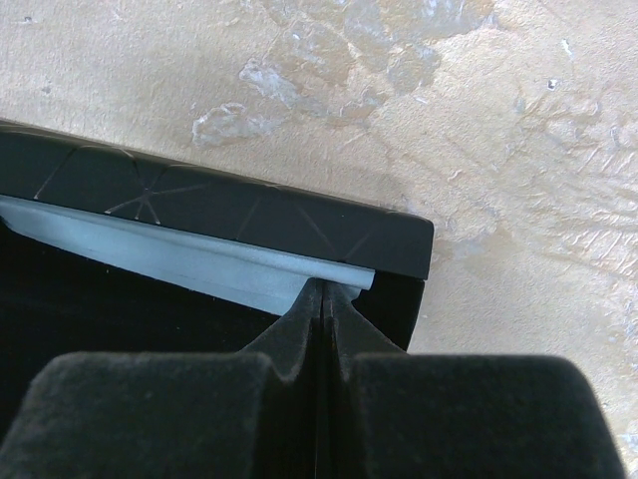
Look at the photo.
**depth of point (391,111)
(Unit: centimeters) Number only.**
14.2

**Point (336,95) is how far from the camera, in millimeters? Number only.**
140

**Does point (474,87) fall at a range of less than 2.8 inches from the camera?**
No

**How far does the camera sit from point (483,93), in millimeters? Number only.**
143

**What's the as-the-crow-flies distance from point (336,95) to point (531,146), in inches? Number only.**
3.0

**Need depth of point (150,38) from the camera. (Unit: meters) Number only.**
0.133

